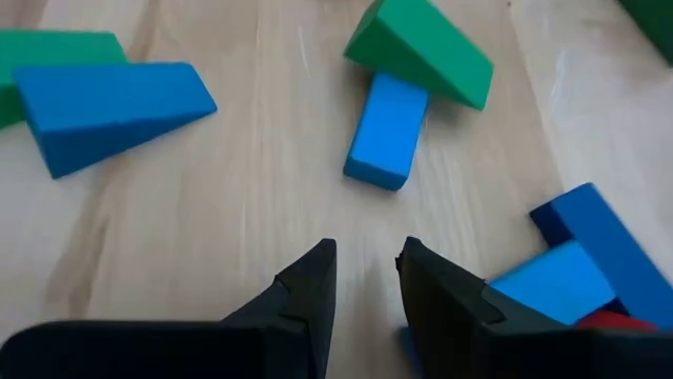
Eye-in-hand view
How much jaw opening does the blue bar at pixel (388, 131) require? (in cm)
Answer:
2.4
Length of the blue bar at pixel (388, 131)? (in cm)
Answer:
4.6
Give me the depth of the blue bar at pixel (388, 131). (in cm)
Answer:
13.5
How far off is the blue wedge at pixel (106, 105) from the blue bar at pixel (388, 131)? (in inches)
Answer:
4.1
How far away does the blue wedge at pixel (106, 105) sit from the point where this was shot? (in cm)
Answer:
12.1
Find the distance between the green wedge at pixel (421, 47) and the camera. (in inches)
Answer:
5.2
